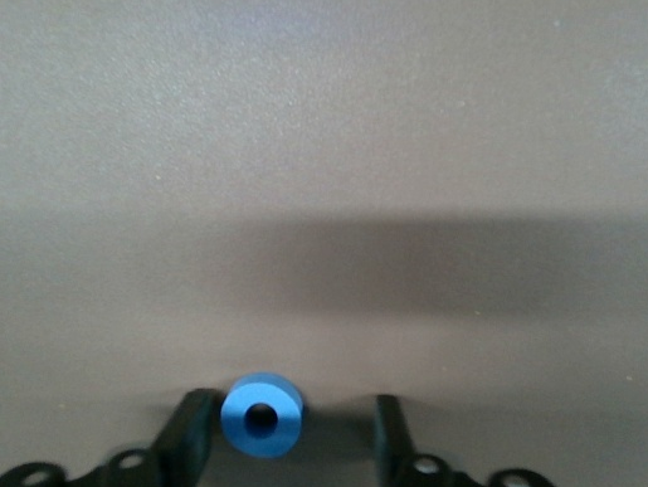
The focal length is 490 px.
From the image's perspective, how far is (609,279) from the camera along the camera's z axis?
143 millimetres

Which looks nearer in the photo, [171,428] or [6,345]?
[171,428]

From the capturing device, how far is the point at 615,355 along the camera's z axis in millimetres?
146

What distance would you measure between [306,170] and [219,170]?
0.03 m

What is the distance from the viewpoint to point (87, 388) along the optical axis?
0.16m

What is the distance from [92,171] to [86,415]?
0.08 m

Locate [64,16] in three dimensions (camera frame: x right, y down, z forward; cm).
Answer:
(-7.6, -6.7, 14.2)

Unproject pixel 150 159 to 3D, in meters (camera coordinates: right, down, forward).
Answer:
(-0.052, -0.025, 0.146)

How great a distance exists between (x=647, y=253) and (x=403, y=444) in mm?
91

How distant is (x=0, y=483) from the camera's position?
105 millimetres

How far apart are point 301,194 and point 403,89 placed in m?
0.04

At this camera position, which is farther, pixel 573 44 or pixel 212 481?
pixel 212 481

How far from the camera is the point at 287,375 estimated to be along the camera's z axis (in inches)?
5.99

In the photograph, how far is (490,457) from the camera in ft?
0.50

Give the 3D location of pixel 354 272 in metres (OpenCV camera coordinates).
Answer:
(0.009, 0.009, 0.147)

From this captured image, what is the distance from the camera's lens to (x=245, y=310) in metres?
0.15

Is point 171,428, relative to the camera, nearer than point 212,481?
Yes

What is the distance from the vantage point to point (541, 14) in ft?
0.44

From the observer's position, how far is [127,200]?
0.15 m

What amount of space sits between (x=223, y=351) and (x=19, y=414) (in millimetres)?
73
